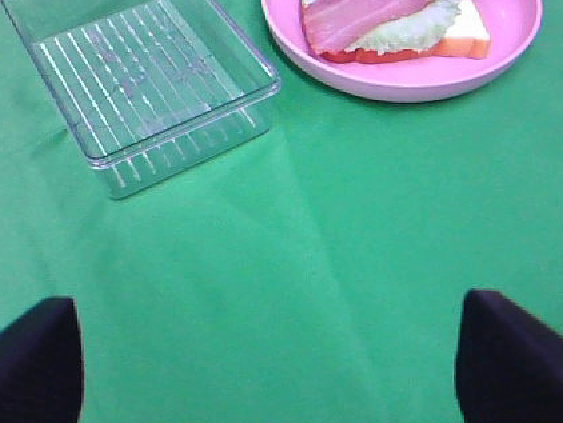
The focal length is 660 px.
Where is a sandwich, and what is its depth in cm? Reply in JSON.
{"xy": [378, 6], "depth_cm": 49.0}
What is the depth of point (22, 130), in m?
0.465
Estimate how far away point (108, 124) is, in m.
0.464
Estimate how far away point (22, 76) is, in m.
0.497
